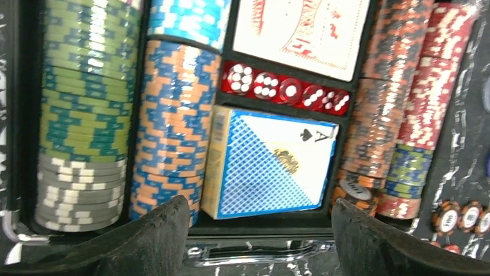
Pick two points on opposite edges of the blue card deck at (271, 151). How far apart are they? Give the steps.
Physical size: about 6.5 cm
Endpoints: (262, 213), (278, 114)
Size in the image = sqrt((278 - 262)^2 + (213 - 114)^2) = 100 px
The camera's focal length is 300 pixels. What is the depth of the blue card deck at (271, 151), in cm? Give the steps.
Distance from the camera = focal length * physical size / size in the image = 300 * 6.5 / 100 = 19.5 cm
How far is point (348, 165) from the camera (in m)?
0.22
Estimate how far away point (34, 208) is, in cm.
14.7
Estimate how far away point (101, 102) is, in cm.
13.7
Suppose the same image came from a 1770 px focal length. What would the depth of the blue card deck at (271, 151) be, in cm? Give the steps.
Distance from the camera = focal length * physical size / size in the image = 1770 * 6.5 / 100 = 115.0 cm
